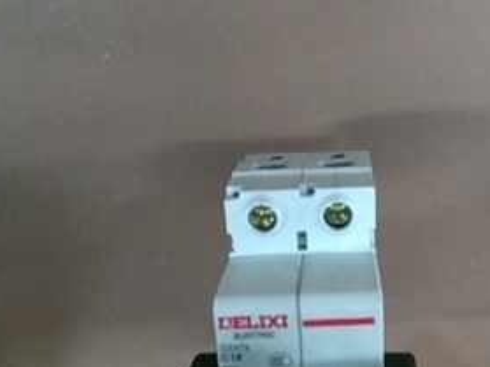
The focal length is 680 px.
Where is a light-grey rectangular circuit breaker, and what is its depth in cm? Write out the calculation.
Pixel: (302, 299)
Endpoints: (213, 327), (383, 323)
Size in pixels = sqrt((383 - 213)**2 + (327 - 323)**2) = 170 px
Physical size ~ 3.7 cm
Distance from the camera = focal length * physical size / size in pixels = 680 * 3.7 / 170 = 14.8 cm
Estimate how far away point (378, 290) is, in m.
0.147
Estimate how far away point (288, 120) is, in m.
0.226
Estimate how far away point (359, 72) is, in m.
0.221
